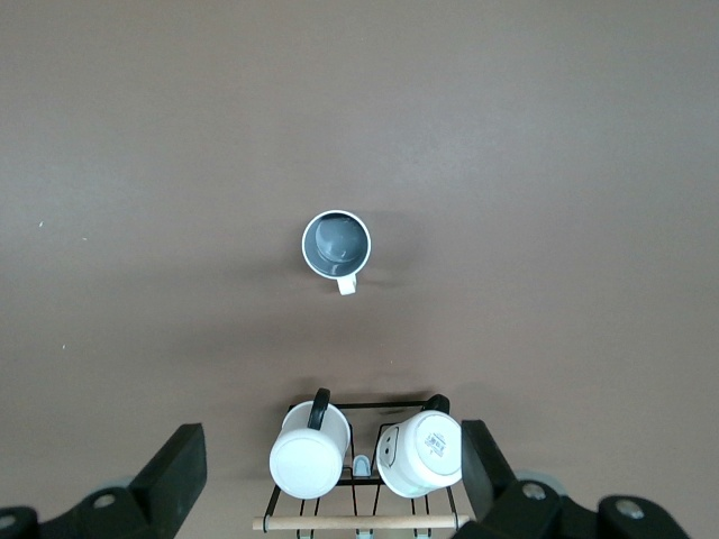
Query: Tell me the gap between the fingertips and the rack at (422, 521).
(A) 1500 millimetres
(B) 403 millimetres
(C) 624 millimetres
(D) 968 millimetres
Result: B
Query: Is the gap between the fingertips and the cup at (335, 238) smaller than 1100 millimetres?
(A) No
(B) Yes
Result: B
